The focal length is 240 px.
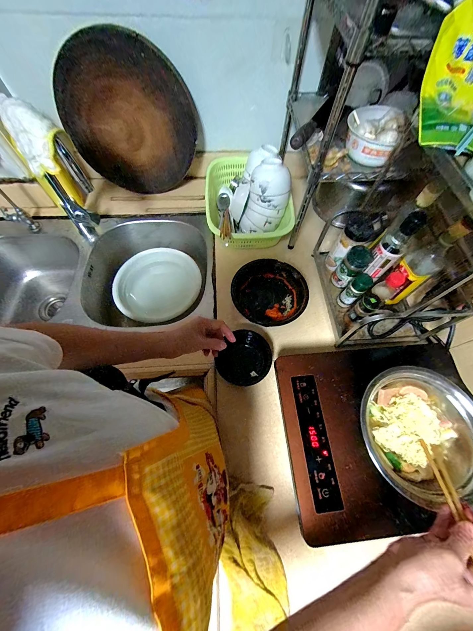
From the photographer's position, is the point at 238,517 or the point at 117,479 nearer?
the point at 117,479

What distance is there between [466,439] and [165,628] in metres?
0.570

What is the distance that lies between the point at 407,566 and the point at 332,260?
1.915ft

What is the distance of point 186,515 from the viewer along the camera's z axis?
0.691ft

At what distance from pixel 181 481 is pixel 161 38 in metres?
0.888

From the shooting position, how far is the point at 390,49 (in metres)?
0.346

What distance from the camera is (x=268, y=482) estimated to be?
1.568 ft

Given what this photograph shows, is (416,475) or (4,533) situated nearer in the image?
(4,533)

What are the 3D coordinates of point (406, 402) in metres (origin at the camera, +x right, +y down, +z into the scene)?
(0.317, 0.163, 0.448)

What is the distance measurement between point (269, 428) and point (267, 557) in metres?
0.212

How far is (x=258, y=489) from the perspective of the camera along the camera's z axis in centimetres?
47.2

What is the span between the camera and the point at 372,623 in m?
0.258

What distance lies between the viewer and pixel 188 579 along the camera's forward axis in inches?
7.03

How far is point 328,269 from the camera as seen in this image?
26.28 inches

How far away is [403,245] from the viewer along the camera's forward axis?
0.514m

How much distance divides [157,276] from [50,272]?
0.375 m

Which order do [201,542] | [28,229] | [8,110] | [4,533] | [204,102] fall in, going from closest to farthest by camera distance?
[4,533] → [201,542] → [8,110] → [28,229] → [204,102]

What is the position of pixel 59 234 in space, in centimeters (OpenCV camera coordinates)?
(-55.8, -25.6, 75.6)

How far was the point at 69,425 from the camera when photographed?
0.176 meters

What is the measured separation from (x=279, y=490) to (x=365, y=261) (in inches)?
20.75

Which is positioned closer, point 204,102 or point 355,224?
point 355,224

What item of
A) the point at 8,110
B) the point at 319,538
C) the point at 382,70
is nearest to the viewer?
the point at 319,538

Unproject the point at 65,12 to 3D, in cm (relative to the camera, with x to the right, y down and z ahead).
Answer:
(-33.8, -59.8, 47.2)
